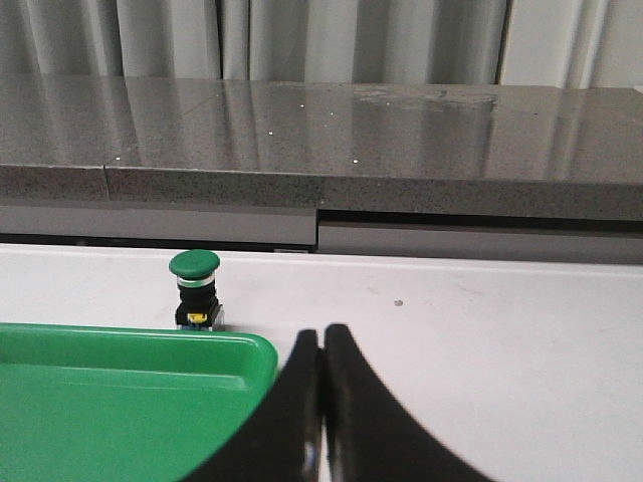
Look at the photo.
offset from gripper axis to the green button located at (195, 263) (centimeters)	left: 10; down: 9
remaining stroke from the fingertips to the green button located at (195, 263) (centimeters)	25
